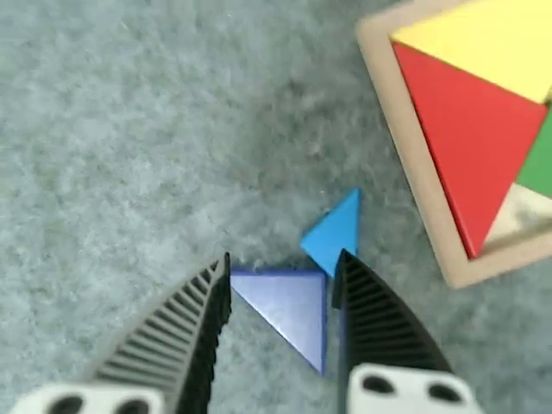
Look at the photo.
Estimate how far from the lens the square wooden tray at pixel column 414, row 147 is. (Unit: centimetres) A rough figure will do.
15 centimetres
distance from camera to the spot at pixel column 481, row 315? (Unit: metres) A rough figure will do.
0.17 metres
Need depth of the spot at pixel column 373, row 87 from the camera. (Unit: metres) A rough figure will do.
0.17 metres
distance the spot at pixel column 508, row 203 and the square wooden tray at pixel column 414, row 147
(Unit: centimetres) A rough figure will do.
4 centimetres
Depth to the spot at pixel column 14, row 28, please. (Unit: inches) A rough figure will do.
7 inches
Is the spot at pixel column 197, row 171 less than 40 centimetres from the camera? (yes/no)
Yes
